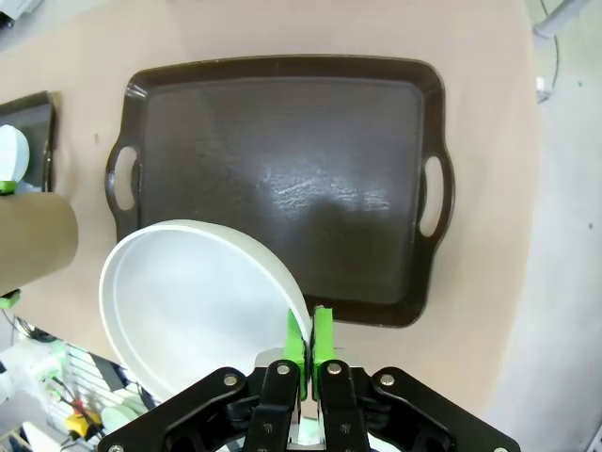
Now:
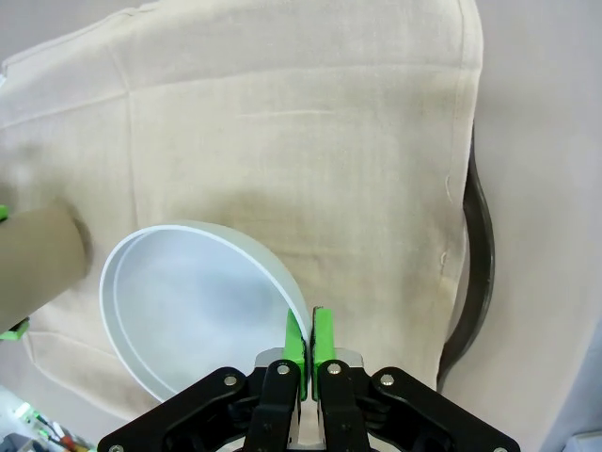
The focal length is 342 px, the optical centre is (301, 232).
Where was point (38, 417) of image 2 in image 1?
[53, 378]
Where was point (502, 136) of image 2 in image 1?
[461, 132]
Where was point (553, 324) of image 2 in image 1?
[498, 241]
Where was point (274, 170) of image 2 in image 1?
[348, 139]
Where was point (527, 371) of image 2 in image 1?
[485, 273]
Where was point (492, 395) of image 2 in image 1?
[465, 290]
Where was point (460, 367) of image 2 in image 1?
[443, 264]
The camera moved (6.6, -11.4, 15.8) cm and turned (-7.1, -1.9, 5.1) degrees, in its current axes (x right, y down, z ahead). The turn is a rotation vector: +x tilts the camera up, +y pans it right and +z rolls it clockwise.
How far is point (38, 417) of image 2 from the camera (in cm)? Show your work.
Same point in image 1: (53, 378)
Lens distortion: too large to triangulate
Depth by eye ≈ 57.8 cm
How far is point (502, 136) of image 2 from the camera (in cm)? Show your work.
Same point in image 1: (461, 132)
Lens distortion: too large to triangulate
Depth by eye ≈ 16.0 cm
